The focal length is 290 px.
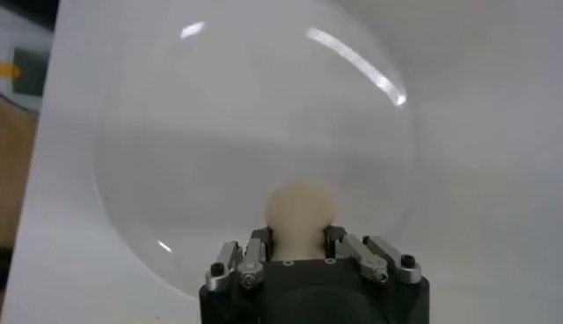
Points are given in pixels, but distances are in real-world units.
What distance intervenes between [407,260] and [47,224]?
0.320 meters

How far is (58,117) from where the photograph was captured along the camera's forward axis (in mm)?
284

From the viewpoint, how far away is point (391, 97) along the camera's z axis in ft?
1.025

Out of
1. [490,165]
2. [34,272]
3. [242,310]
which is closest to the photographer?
[242,310]

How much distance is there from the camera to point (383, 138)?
31.3 centimetres

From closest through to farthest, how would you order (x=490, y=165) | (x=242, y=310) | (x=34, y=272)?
(x=242, y=310), (x=34, y=272), (x=490, y=165)

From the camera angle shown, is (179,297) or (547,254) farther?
(547,254)

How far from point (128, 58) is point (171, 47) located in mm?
41

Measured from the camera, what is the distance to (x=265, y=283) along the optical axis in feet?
0.479

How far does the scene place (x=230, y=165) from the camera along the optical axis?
0.981 feet

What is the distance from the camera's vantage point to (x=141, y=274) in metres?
0.284

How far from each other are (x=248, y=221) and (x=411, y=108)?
0.717ft

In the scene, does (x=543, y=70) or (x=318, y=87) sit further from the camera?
(x=543, y=70)

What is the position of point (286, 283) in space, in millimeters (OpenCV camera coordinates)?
(1, 58, 145)

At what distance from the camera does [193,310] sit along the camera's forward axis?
0.942 feet

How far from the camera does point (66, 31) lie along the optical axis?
11.39 inches

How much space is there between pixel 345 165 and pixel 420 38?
0.176 meters

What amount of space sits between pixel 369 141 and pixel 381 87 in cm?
6.0

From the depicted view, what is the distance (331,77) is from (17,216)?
1.142 meters

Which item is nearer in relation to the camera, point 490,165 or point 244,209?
point 244,209

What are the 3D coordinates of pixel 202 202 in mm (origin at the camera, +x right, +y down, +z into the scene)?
(-82, 36, 293)

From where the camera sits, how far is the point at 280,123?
12.06 inches

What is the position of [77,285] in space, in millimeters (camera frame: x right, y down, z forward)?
(-199, 114, 277)
